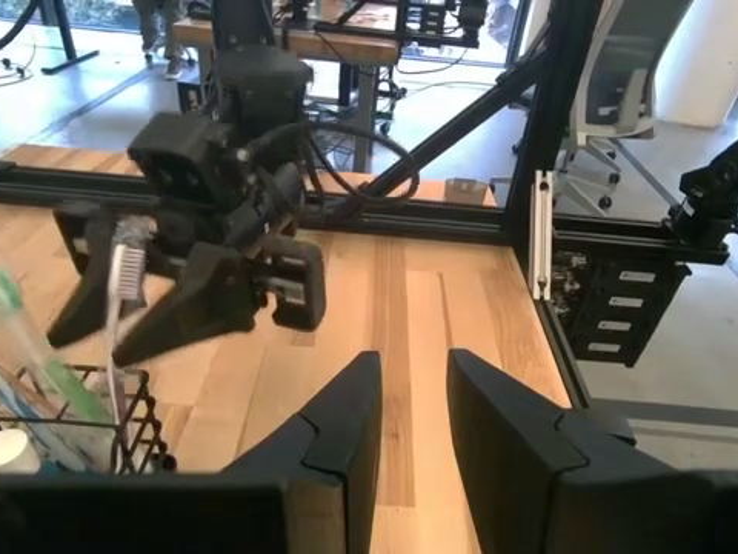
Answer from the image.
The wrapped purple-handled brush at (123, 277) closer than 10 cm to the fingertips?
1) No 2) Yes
1)

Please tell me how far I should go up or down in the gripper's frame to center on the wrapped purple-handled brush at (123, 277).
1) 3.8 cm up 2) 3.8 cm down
2)

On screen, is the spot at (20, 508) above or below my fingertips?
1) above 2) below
2)

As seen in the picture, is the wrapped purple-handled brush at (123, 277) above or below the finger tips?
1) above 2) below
1)

